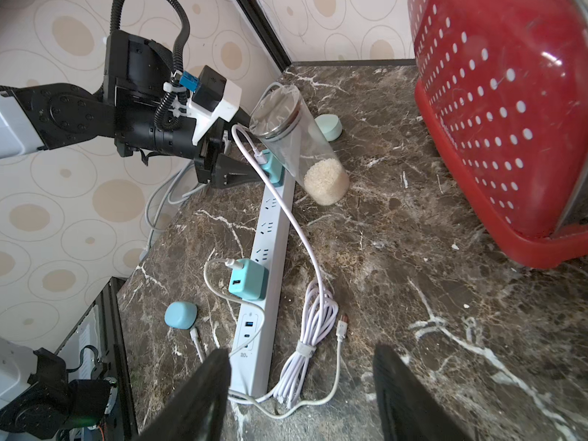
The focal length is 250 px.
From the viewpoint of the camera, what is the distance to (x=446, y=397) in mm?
211

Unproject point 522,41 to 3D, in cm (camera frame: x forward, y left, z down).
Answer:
(11.9, -11.4, -8.3)

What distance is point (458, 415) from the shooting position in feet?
0.663

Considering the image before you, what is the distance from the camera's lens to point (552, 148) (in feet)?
0.421

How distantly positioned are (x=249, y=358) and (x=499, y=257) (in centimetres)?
28.8

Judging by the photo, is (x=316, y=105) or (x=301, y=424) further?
(x=316, y=105)

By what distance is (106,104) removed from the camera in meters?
0.294

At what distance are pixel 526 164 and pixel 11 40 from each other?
28.94 inches

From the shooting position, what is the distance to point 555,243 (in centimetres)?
18.4

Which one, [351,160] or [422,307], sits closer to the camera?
[422,307]

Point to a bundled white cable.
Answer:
[311, 321]

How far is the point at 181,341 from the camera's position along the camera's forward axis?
423 millimetres

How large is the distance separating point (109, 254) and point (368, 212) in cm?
66.9

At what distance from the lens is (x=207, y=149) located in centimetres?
33.6

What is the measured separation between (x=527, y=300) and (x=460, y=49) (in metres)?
0.200

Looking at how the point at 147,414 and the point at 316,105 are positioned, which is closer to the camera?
the point at 147,414

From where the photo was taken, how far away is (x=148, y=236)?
69.3cm

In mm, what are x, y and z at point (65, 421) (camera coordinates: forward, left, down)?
(387, 348, 286)
